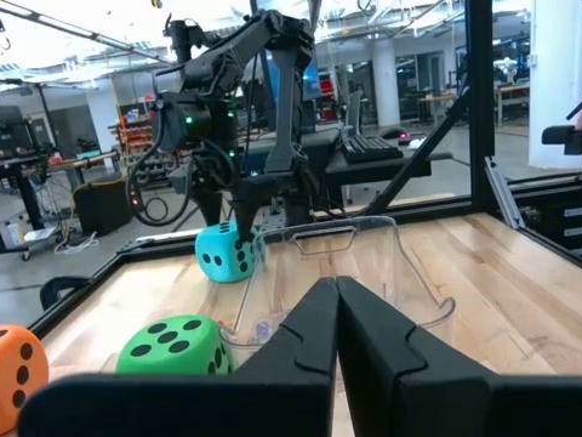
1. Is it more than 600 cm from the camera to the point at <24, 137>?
no
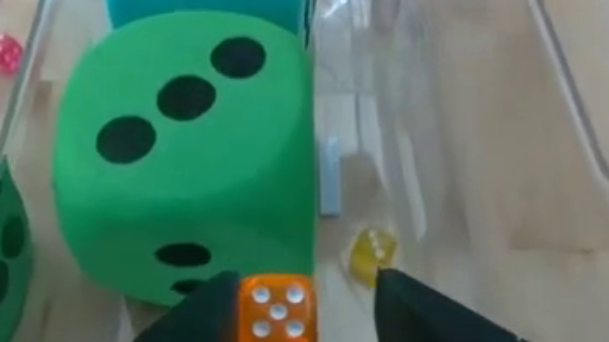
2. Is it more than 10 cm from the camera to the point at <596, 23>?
yes
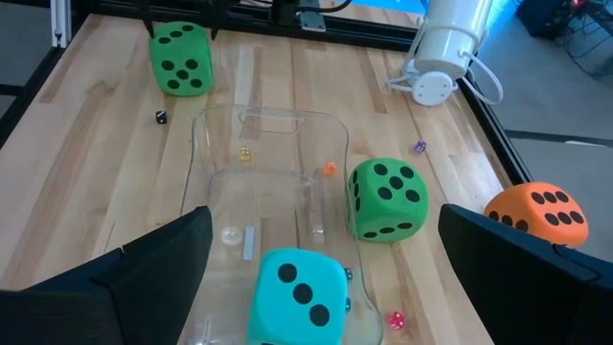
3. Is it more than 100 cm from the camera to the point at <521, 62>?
yes
